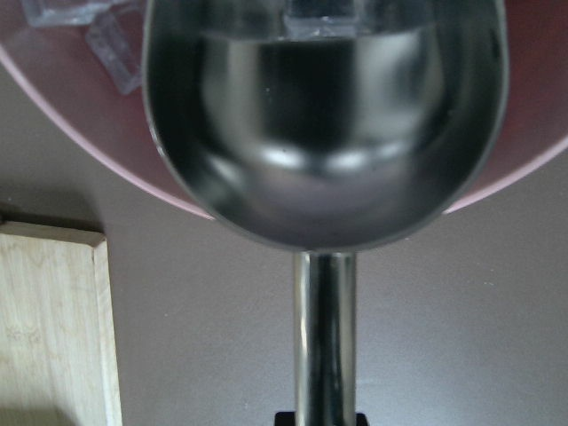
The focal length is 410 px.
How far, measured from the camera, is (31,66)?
0.131 m

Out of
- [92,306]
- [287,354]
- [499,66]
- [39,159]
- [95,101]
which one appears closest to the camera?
[499,66]

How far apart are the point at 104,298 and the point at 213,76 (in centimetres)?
18.4

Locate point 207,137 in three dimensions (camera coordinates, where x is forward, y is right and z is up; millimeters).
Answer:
(117, -22, 21)

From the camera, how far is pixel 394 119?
0.119 metres

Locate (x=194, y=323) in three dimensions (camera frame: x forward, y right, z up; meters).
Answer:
(0.264, -0.058, -0.072)

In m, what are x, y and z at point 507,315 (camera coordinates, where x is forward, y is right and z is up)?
(0.257, 0.139, -0.065)

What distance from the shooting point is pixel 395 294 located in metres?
0.252

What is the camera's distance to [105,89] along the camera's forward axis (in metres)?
0.144

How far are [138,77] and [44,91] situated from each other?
31 millimetres

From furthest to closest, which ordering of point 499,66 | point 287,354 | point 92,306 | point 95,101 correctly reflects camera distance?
point 287,354 > point 92,306 > point 95,101 > point 499,66

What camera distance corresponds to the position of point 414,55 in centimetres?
11.6

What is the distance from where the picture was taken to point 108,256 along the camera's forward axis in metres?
0.246

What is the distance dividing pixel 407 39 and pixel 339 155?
3.8 cm

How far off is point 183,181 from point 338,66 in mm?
55

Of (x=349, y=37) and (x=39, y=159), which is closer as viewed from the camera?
(x=349, y=37)

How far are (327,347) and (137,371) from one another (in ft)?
0.734

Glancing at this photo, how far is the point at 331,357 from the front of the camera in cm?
10.2

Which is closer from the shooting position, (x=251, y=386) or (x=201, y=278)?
(x=201, y=278)

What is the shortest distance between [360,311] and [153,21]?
0.205 metres

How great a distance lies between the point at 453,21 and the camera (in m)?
0.111

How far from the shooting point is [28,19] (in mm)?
133
